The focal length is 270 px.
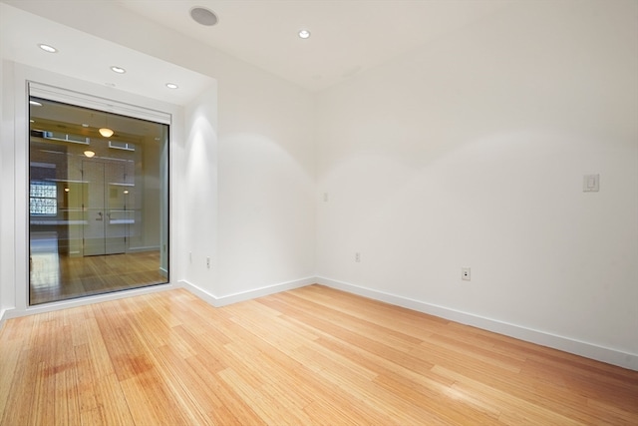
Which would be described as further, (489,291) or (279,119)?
(279,119)

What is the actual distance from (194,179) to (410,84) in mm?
2731

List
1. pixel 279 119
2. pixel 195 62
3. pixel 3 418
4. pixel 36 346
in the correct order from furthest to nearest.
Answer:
pixel 279 119
pixel 195 62
pixel 36 346
pixel 3 418

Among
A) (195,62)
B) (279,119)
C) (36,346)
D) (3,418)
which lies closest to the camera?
(3,418)

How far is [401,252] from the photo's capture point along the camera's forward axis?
9.84 ft

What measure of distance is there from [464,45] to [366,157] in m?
1.41

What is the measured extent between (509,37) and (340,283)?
306 cm

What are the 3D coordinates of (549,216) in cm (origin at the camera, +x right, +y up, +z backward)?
(181, -3, -212)

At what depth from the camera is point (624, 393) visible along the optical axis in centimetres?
159

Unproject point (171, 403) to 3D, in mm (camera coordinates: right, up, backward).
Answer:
(-801, -1037, -1473)

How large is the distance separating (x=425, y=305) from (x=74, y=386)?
2815 mm

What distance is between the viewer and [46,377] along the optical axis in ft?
5.56

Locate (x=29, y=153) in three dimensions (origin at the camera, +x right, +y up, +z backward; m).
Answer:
(-2.82, 0.58, -2.63)

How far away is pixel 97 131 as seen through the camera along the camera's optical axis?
3.09 meters

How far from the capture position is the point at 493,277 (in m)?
2.38

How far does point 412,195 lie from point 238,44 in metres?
2.39

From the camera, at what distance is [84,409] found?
1.42 metres

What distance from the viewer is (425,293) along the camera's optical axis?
9.22 feet

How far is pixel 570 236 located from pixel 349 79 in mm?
2831

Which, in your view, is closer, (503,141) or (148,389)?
(148,389)

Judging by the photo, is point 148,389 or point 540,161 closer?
point 148,389

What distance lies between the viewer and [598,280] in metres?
1.94

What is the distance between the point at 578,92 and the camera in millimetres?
2002
